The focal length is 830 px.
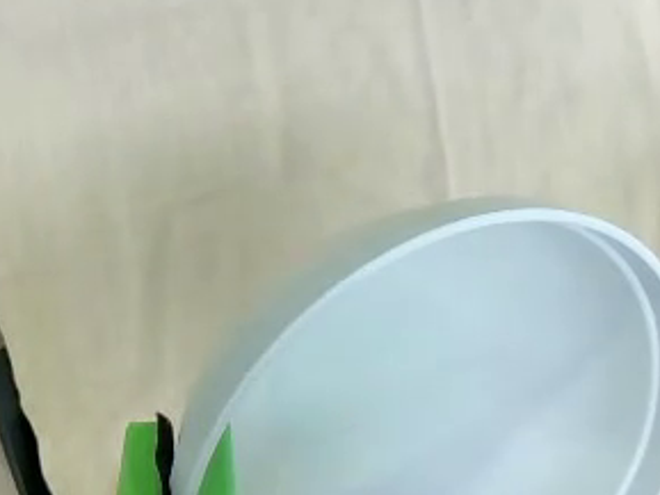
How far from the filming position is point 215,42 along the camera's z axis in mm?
330

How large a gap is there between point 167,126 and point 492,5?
0.157 meters

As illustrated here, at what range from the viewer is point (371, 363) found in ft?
0.544

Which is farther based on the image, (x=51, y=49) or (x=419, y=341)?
(x=51, y=49)

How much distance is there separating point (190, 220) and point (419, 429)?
0.606 feet

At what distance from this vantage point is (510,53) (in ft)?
1.213

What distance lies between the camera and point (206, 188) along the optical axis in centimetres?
33.6

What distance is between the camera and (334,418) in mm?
168

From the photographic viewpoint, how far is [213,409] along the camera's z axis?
133 mm

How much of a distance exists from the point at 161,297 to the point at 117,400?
0.048 meters

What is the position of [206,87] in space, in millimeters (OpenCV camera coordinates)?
(-50, -65, 331)

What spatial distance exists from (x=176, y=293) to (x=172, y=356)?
0.028m

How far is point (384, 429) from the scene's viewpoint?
17.4 cm

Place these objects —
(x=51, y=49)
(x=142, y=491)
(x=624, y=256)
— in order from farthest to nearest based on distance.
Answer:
1. (x=51, y=49)
2. (x=624, y=256)
3. (x=142, y=491)

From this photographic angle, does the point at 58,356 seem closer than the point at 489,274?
No

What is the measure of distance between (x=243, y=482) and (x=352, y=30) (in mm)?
232

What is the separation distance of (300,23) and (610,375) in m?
0.217

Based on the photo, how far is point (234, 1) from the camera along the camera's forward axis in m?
0.329

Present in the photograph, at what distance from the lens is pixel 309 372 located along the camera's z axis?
16.2 centimetres

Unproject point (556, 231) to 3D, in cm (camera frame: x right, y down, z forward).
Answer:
(4.4, -0.3, 15.9)

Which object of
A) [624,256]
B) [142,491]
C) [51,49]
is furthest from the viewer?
[51,49]

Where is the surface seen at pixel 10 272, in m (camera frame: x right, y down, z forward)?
(-0.127, 0.010, 0.314)

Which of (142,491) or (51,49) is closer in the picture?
(142,491)
